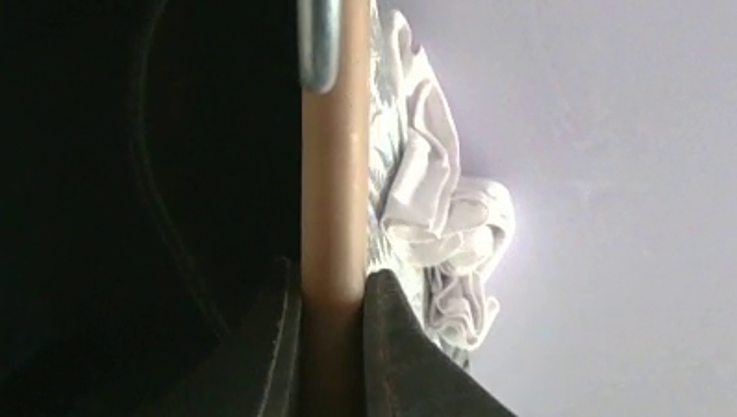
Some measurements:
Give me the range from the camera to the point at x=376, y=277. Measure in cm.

13.0 centimeters

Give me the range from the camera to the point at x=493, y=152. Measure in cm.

81.3 centimeters

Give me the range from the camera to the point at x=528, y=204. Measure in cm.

82.1 centimeters

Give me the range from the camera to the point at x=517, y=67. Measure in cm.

77.7 centimeters

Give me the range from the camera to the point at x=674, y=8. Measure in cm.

71.7 centimeters

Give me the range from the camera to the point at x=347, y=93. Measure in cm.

11.4 centimeters

